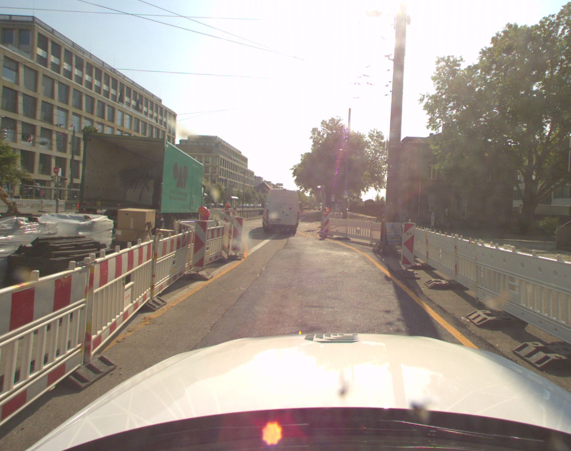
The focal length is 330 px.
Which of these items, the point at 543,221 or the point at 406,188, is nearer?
the point at 543,221

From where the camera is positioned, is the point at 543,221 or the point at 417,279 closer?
the point at 417,279

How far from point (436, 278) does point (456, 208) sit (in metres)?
36.3

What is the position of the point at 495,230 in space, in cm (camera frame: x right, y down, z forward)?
(2283, 59, 3272)

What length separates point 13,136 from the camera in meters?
47.1

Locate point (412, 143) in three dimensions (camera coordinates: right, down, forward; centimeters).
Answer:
(1544, -980, 3724)

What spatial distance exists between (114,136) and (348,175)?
4472cm

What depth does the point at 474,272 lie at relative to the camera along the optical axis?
545 cm

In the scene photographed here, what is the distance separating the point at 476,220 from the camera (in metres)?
36.9

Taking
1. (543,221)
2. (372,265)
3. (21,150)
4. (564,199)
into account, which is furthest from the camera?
(564,199)

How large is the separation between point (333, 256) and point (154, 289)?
5.87 m

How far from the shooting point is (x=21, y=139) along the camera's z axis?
157 ft

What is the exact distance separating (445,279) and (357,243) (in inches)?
323

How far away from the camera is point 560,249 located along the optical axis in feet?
42.1

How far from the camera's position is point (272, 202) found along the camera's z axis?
1887cm

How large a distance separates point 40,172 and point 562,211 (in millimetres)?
71176

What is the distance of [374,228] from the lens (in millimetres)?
14879

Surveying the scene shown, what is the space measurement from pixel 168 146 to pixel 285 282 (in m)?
7.51

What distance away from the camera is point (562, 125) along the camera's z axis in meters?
28.3

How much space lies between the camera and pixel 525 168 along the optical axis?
102ft

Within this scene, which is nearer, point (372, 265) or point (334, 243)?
point (372, 265)

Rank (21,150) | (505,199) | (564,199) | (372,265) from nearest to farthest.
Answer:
1. (372,265)
2. (505,199)
3. (21,150)
4. (564,199)

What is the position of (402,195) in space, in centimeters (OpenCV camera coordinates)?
(1569, -386, 4137)
